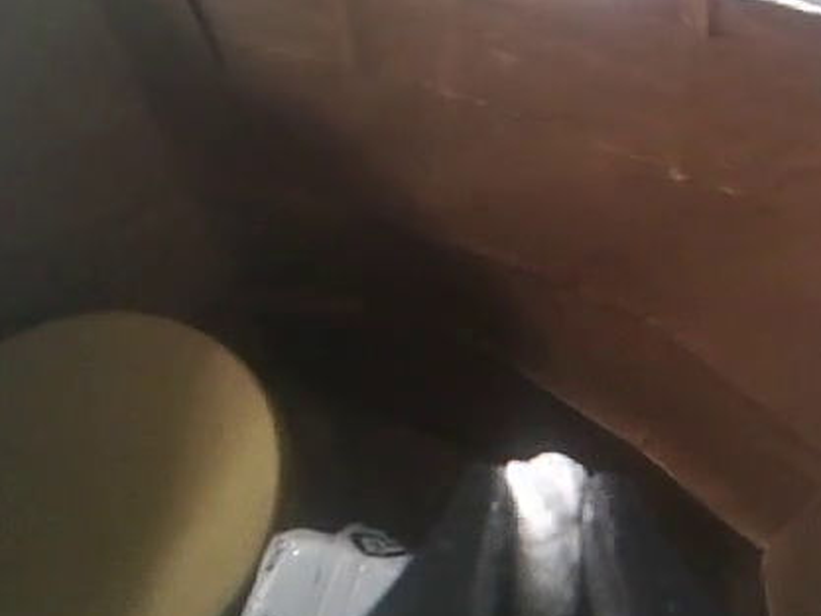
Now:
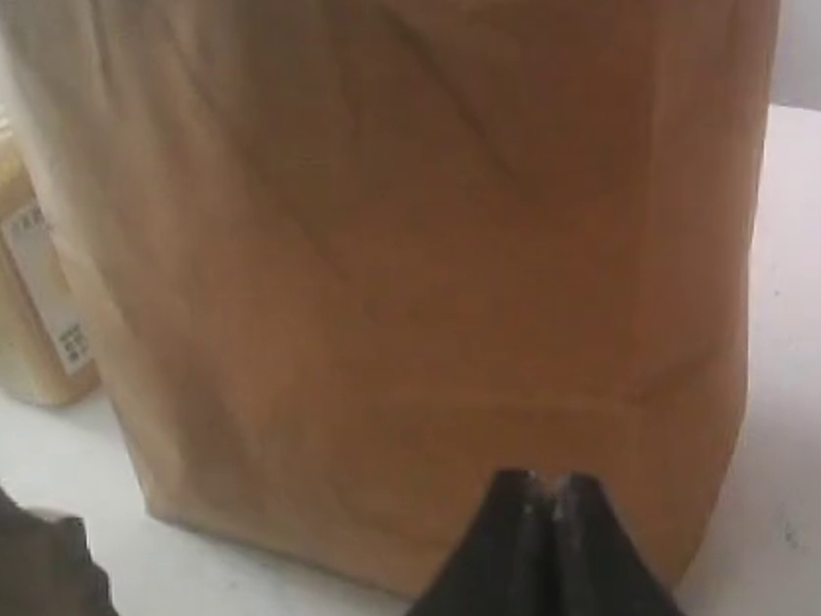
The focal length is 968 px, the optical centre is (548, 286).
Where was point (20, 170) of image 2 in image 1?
out of view
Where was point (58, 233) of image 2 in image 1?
out of view
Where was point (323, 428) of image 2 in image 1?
out of view
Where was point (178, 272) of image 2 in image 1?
out of view
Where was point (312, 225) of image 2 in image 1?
out of view
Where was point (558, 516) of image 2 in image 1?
on the gripper
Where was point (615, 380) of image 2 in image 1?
out of view
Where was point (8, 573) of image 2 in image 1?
out of view
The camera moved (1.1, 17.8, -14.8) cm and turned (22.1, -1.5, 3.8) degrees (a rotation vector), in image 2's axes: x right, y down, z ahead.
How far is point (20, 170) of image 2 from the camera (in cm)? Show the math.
Same point in image 1: out of view, so can't triangulate
Depth ~ 40.5 cm
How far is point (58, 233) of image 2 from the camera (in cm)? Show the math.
Same point in image 1: out of view, so can't triangulate
Depth ~ 31.8 cm
